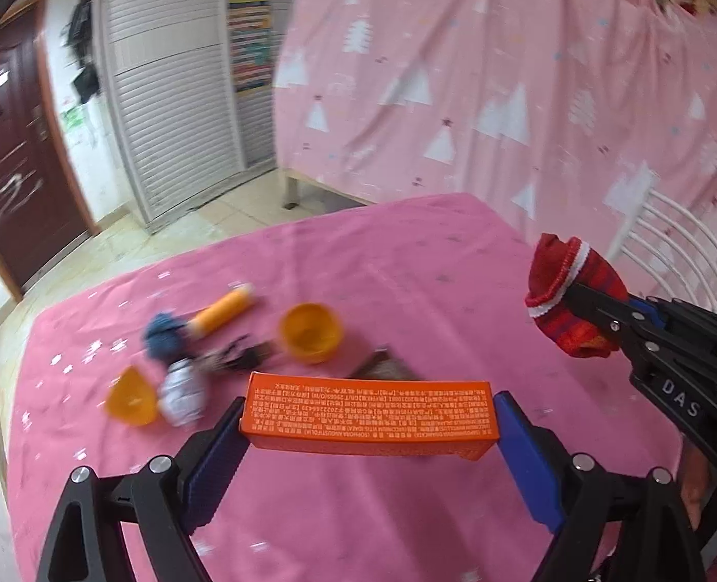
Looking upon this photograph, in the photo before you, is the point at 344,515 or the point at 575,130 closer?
the point at 344,515

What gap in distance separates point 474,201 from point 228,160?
6.471ft

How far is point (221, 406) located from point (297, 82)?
59.06 inches

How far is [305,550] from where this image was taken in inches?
4.79

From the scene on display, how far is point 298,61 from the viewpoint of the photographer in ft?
3.84

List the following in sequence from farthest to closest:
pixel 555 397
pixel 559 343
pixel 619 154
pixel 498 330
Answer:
pixel 619 154, pixel 498 330, pixel 555 397, pixel 559 343

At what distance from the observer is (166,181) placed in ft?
5.16

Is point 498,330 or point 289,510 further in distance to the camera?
point 498,330

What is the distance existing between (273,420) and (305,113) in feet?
4.94

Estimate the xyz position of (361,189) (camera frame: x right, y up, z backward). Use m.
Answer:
(0.011, 0.449, -1.343)

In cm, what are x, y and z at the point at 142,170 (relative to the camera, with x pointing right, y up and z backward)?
(-123.8, 71.4, -140.4)

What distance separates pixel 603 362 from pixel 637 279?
0.91m

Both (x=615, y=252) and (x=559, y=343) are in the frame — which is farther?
(x=615, y=252)

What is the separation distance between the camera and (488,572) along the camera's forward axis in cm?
10.6

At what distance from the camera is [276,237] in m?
0.31

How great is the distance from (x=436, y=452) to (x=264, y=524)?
0.11 metres

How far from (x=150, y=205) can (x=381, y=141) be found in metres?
1.39

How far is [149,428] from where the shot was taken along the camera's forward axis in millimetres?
166

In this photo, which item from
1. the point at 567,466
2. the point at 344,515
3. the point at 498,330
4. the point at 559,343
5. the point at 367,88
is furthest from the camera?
the point at 367,88

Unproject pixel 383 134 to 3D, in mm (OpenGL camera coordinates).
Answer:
(94, 632, -1162)

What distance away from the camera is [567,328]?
156 mm

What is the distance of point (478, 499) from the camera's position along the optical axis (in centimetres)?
14.0

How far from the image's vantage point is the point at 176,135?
1.47m
